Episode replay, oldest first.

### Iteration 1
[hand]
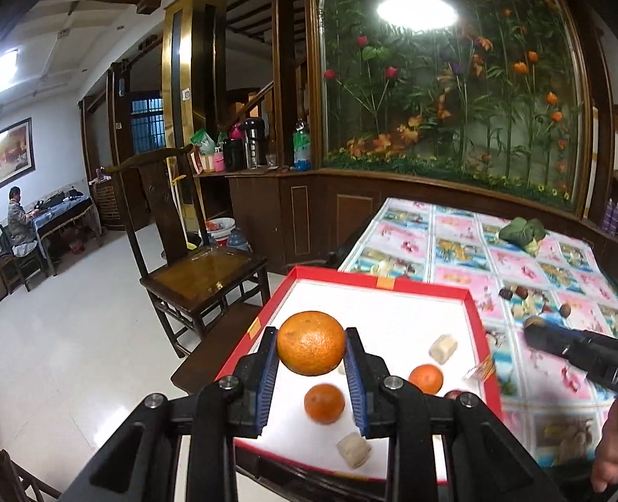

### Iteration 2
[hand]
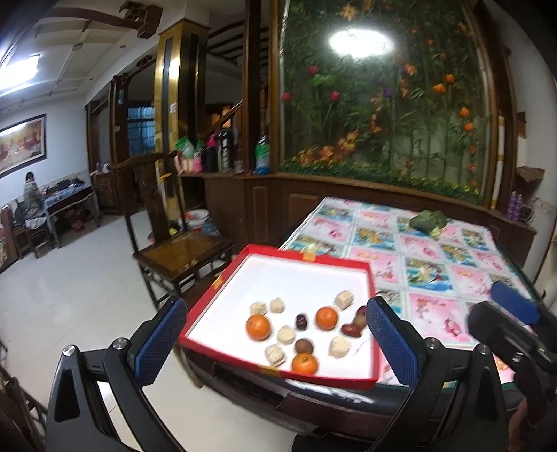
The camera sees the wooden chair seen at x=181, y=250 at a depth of 40.9 inches.
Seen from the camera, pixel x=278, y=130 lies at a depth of 60.6 inches.
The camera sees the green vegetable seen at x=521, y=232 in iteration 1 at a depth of 19.4 inches.
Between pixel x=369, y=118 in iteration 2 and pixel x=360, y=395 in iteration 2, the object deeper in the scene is pixel x=369, y=118 in iteration 2.
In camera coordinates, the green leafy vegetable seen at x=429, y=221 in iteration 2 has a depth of 23.0 inches.
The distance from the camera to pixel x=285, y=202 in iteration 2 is 67.5 inches.
